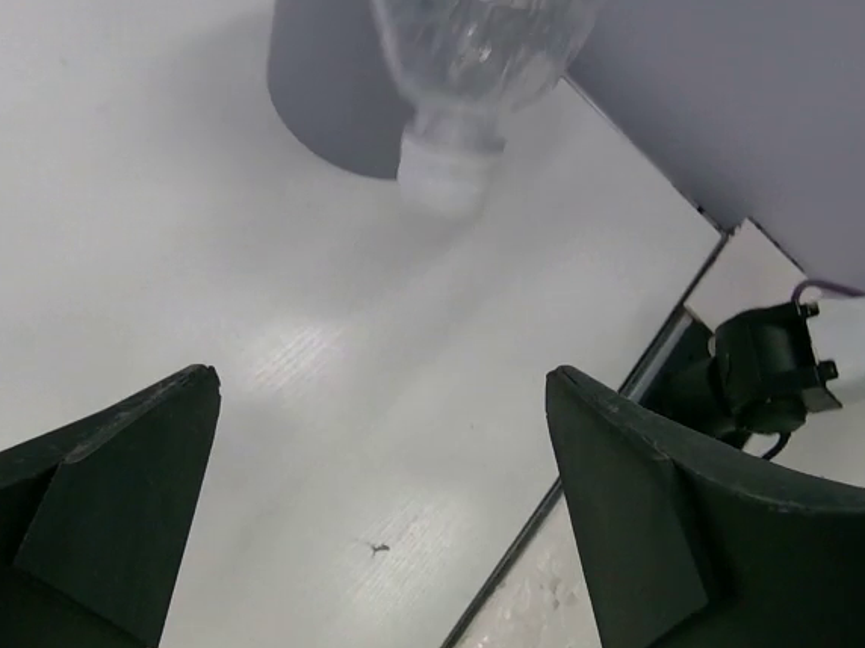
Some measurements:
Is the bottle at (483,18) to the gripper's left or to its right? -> Right
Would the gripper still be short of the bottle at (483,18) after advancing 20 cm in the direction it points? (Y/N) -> Y
